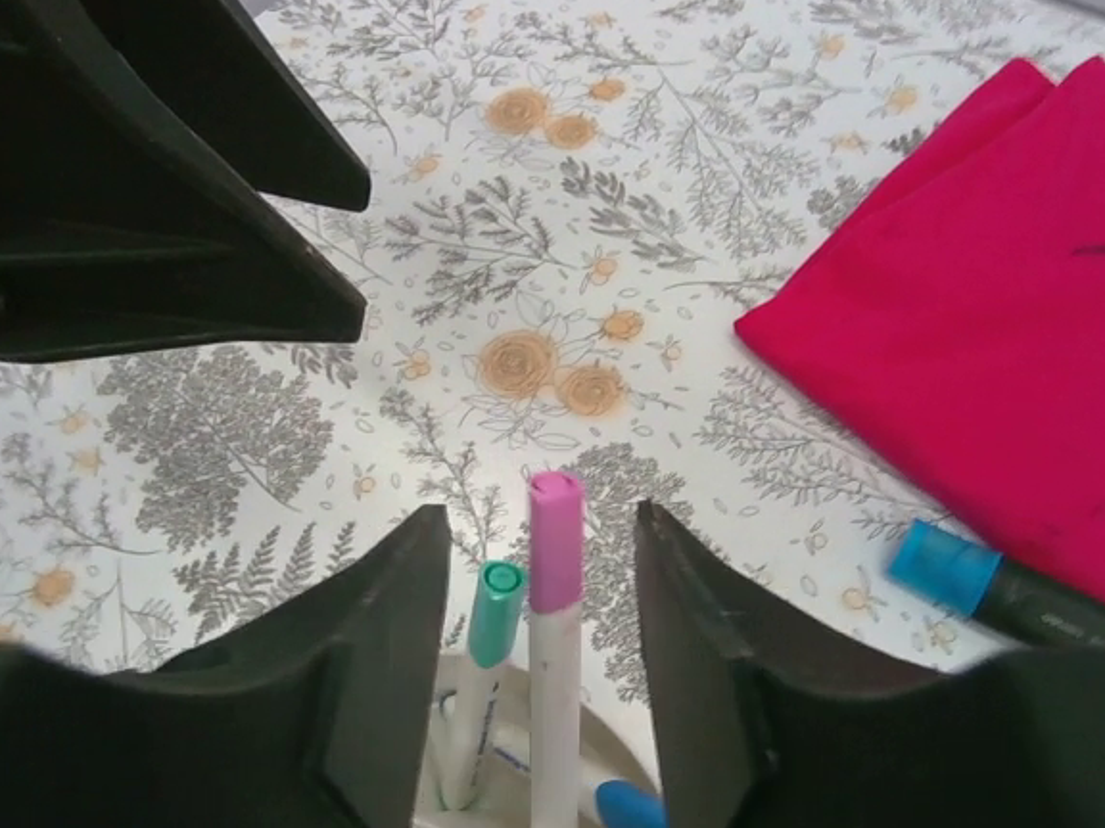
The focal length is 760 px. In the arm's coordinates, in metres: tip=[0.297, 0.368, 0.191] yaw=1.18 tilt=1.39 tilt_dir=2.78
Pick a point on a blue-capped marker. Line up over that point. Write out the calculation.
Blue-capped marker: pixel (950, 570)
Where the gripper would land: (623, 688)
Gap right in the picture ≈ 0.125 m
Gap up in the picture ≈ 0.034 m
Picture right, in the arm's axes = (cos(yaw), sin(yaw)) = (cos(1.18), sin(1.18)) = (0.381, 0.925)
Picture up, in the arm's axes = (-sin(yaw), cos(yaw)) = (-0.925, 0.381)
Move = gap right * picture right + gap up * picture up = 0.125 * (0.381, 0.925) + 0.034 * (-0.925, 0.381) = (0.016, 0.129) m
Target = tip + move = (0.297, 0.368) + (0.016, 0.129) = (0.313, 0.497) m
Distance to move = sqrt(0.016^2 + 0.129^2) = 0.130 m
Lined up already (within 0.02 m)? 0.130 >= 0.02, so no
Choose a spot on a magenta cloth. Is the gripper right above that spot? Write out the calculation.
Magenta cloth: pixel (971, 322)
Where the gripper would land: (623, 688)
Gap right in the picture ≈ 0.156 m
Gap up in the picture ≈ 0.138 m
Picture right, in the arm's axes = (cos(yaw), sin(yaw)) = (cos(1.18), sin(1.18)) = (0.381, 0.925)
Picture up, in the arm's axes = (-sin(yaw), cos(yaw)) = (-0.925, 0.381)
Move = gap right * picture right + gap up * picture up = 0.156 * (0.381, 0.925) + 0.138 * (-0.925, 0.381) = (-0.068, 0.197) m
Target = tip + move = (0.297, 0.368) + (-0.068, 0.197) = (0.229, 0.565) m
Distance to move = sqrt((-0.068)^2 + 0.197^2) = 0.208 m
Lined up (within 0.02 m)? 0.208 >= 0.02, so no
